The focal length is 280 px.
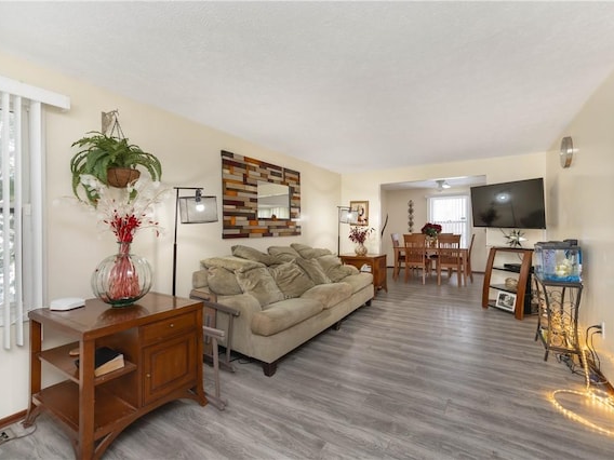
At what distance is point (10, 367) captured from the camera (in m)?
1.86

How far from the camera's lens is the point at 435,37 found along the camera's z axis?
1.60 meters

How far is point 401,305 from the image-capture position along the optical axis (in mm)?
4187

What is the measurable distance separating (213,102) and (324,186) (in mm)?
2929

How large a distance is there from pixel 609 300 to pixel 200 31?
3.24 meters

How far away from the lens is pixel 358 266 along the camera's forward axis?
4.69 m

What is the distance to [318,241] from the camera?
498 centimetres

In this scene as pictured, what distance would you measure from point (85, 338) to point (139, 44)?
1.66 m

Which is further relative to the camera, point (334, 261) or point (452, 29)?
point (334, 261)

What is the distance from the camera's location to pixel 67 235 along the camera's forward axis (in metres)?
2.10

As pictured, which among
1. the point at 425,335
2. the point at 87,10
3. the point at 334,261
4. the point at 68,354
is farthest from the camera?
the point at 334,261

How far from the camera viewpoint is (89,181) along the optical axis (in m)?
1.84

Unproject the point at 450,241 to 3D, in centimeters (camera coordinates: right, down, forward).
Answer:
(292, 23, 559)

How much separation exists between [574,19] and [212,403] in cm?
312

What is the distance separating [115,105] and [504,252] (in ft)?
16.6

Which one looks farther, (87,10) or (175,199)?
(175,199)

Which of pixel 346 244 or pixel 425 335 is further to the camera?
pixel 346 244

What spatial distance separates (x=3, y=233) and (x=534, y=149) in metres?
5.57

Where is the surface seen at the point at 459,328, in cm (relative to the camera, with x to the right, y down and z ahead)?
(177, 114, 318)

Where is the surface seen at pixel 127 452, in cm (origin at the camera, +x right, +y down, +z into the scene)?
(-94, 118, 155)

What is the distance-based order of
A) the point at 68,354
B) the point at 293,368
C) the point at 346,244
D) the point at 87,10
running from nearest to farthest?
the point at 87,10 → the point at 68,354 → the point at 293,368 → the point at 346,244

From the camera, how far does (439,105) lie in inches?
97.8

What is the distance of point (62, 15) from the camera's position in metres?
1.53
